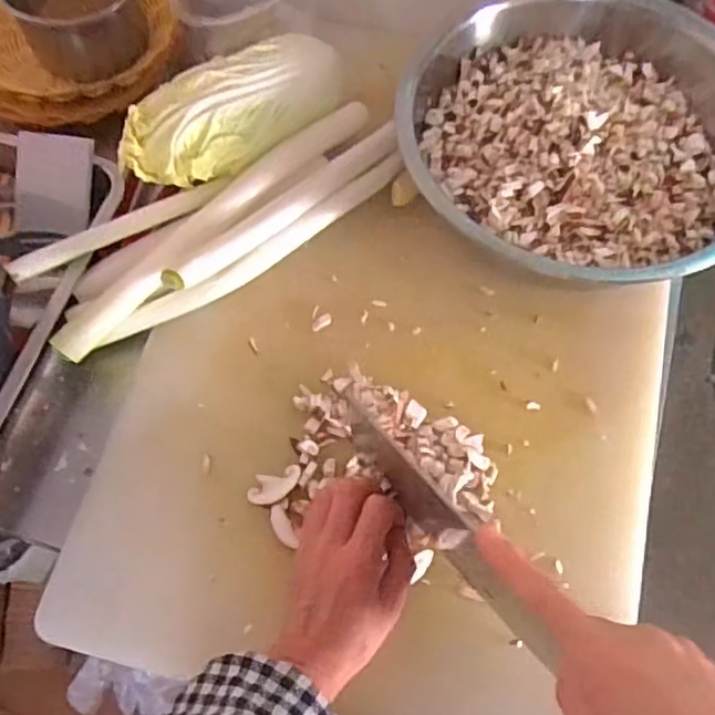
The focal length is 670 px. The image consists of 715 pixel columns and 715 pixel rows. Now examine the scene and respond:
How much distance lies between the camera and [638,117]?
60.4 cm

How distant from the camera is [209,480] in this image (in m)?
0.508

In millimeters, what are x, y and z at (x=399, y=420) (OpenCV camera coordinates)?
(32, 50, 518)

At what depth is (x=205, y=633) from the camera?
0.462m

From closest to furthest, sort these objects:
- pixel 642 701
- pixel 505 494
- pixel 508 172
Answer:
pixel 642 701
pixel 505 494
pixel 508 172

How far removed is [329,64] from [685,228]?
0.337m

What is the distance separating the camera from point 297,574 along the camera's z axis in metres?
0.437

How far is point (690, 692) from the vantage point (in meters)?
0.278

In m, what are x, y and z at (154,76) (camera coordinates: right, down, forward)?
(-0.197, -0.268, 0.675)

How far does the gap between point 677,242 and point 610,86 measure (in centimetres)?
16.6

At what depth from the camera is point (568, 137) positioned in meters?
0.564

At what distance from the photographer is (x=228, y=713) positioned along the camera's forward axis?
1.192 feet

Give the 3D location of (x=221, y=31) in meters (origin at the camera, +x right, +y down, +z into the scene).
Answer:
(-0.136, -0.320, 0.700)

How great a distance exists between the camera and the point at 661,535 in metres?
1.439

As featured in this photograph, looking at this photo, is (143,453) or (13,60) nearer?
(143,453)

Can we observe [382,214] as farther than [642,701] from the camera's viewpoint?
Yes

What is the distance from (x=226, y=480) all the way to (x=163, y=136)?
0.923 ft

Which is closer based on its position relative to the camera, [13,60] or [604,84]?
[604,84]

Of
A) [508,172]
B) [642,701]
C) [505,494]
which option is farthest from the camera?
[508,172]

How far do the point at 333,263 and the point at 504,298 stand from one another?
0.152 metres

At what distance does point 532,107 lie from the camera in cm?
58.2

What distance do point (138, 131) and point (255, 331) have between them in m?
0.182

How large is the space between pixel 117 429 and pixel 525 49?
0.500 meters
